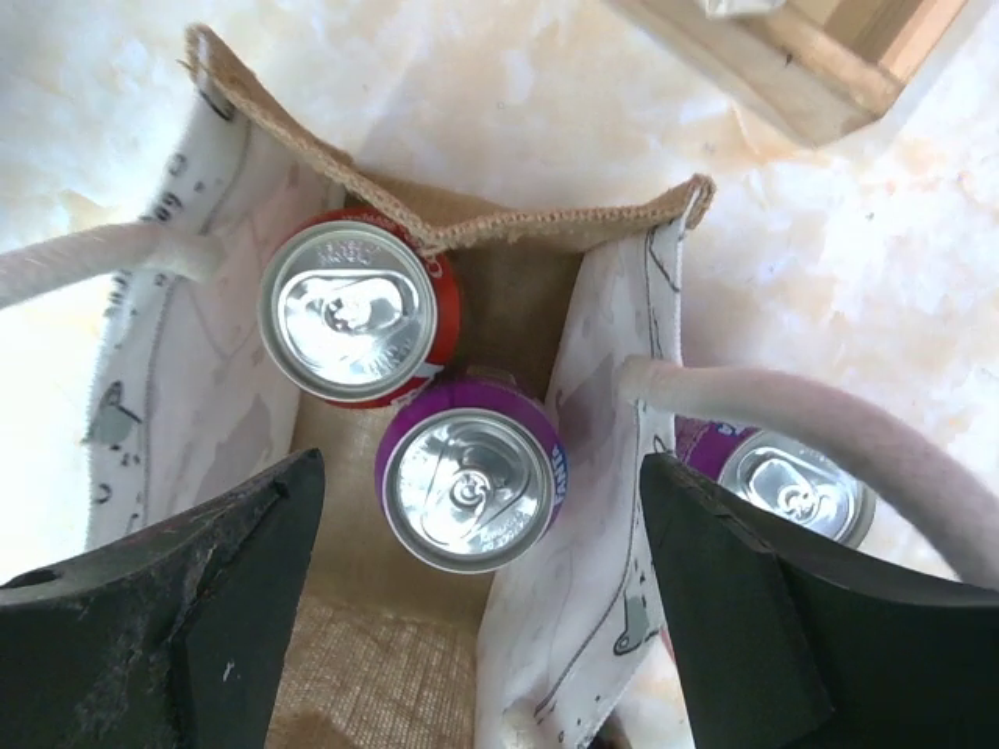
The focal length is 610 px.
How far must I push the gripper forward so the fingertips line up with the red can at <359, 311>? Roughly is fine.
5cm
how far in front of the tool tip is the purple can at <470, 461>, along the approach
Roughly is fine.
2cm
What's the spacing between the jaw tips and the bag at <417, 656>? Roughly is fine.
15cm
The red can at <359, 311> is to the right of the end effector, true?
no
hand lined up w/ the purple can at <470, 461> to within 1cm?
no
